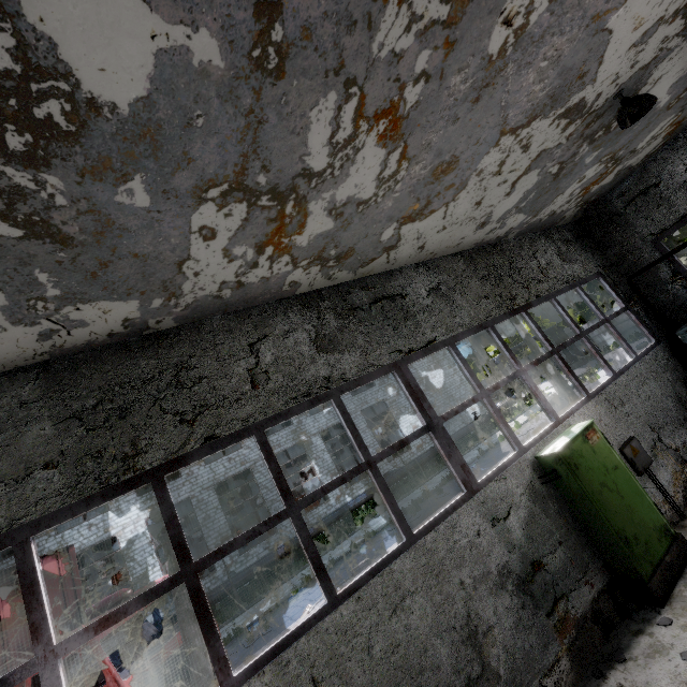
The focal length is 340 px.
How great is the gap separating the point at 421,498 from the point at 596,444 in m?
15.3

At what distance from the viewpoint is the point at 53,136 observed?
7.77 feet

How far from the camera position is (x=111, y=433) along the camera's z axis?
4215 millimetres

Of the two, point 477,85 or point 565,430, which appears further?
point 565,430

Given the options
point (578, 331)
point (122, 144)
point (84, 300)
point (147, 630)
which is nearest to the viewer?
point (122, 144)

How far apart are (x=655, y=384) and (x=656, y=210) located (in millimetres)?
4852

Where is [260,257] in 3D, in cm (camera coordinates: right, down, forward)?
(-113, -117, 466)

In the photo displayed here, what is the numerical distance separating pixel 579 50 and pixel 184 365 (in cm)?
649

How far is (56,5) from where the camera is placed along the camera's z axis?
1.87 metres

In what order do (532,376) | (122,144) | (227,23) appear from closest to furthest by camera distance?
(227,23), (122,144), (532,376)

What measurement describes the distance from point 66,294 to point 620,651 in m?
8.37

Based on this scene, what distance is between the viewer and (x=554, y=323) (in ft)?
162

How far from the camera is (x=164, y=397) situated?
4.60 meters

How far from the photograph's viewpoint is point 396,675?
13.3 ft

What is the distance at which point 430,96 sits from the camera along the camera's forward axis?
12.1 feet

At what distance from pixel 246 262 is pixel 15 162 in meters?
2.43

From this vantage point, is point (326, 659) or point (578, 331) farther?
point (578, 331)

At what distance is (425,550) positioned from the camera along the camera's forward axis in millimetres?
4812

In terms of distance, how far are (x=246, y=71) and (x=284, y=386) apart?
3.79 m

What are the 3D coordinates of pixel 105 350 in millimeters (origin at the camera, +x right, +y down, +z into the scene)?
(-3204, 94, 4629)

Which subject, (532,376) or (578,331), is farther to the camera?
(532,376)

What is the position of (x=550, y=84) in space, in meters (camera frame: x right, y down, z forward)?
(2.70, -3.38, 4.48)

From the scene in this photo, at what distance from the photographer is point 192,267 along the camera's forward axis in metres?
4.19
